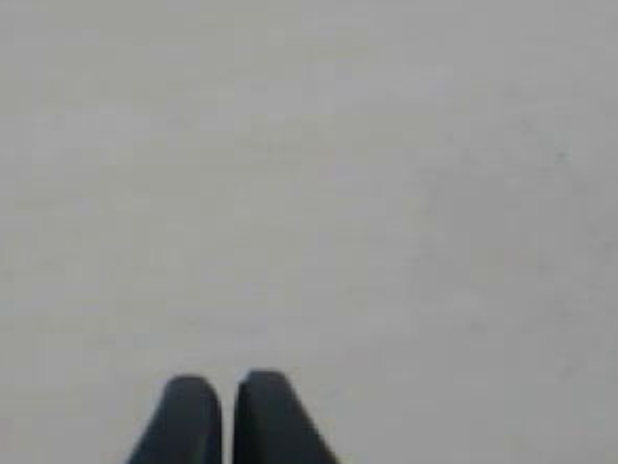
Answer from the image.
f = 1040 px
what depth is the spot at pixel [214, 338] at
about 38.3cm
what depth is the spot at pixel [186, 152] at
about 48.5cm
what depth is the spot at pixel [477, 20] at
about 56.2cm
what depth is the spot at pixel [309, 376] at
about 36.3cm
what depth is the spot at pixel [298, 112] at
about 50.5cm
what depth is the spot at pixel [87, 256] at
about 42.9cm
